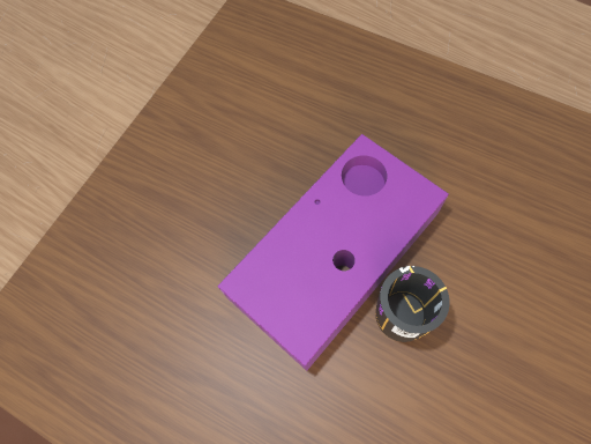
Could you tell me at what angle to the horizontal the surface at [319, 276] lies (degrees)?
0°

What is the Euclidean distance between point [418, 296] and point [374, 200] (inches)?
3.0 in

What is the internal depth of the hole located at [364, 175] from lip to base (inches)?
0.6 in

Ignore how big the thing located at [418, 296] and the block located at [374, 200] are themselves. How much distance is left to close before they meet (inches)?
0.2 in

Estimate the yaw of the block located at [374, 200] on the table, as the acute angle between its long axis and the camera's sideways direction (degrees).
48°

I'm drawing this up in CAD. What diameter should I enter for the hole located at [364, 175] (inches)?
1.4 in

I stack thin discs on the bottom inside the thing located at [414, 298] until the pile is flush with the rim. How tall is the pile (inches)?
1.9 in

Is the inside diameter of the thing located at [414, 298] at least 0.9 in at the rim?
yes

